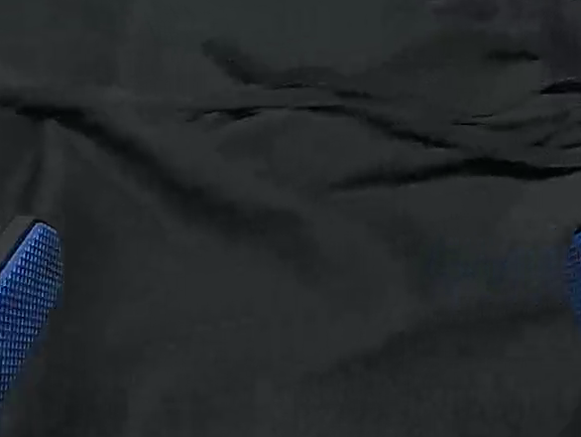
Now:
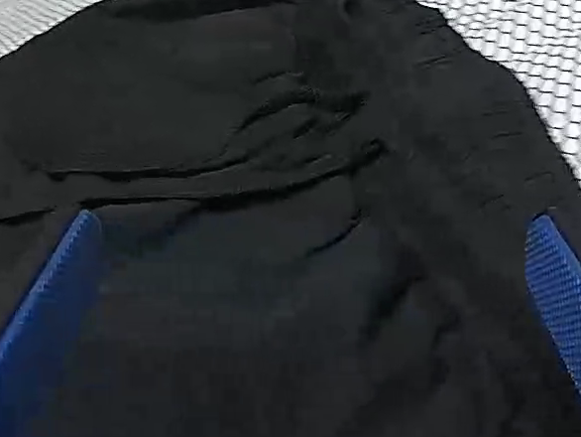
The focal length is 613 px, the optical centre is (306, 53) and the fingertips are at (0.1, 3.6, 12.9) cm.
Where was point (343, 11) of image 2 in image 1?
[578, 35]
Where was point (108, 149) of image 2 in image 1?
[305, 77]
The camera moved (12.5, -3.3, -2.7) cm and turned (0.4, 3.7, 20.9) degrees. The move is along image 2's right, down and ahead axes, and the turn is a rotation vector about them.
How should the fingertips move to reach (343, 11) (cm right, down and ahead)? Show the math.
Match in image 1: (578, 35)
Lens distortion: too large to triangulate
Estimated depth ≈ 37.0 cm
Right of the camera = (x - centre x) × depth / focal length = (343 - 306) × 37.0 / 613 = 2.2 cm
Down from the camera = (y - centre y) × depth / focal length = (11 - 53) × 37.0 / 613 = -2.5 cm
From the fingertips = (right, down, depth) - fingertips = (2.2, -2.5, 37.0) - (0.1, 3.6, 12.9) = (2.1, -6.1, 24.1) cm
If I closed now, would that point be between the fingertips? no
